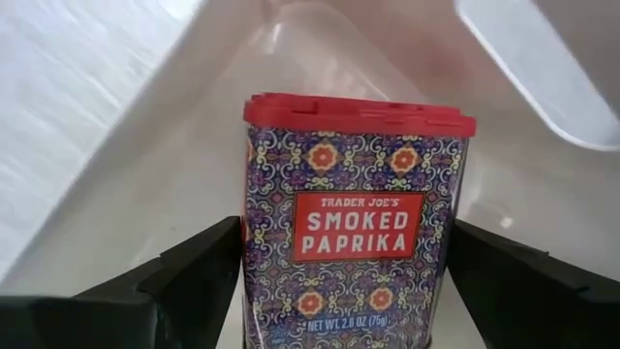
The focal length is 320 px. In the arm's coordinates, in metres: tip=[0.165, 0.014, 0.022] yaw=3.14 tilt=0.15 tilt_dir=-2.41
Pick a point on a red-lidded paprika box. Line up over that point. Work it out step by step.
Red-lidded paprika box: at (354, 223)
Spot straight below the gripper: (344, 230)
Offset right in the picture ≈ -0.002 m
Offset up in the picture ≈ 0.011 m
Picture right, in the arm's axes = (cos(yaw), sin(yaw)) = (cos(3.14), sin(3.14)) = (-1.000, 0.002)
Picture up, in the arm's axes = (-sin(yaw), cos(yaw)) = (-0.002, -1.000)
Move = offset right × picture right + offset up × picture up = -0.002 × (-1.000, 0.002) + 0.011 × (-0.002, -1.000) = (0.002, -0.011) m
New position = tip + move = (0.165, 0.014) + (0.002, -0.011) = (0.167, 0.003) m
Distance to move = √(0.002² + (-0.011)²) = 0.011 m
Lined up before the move (within 0.02 m)? 0.011 < 0.02, so yes
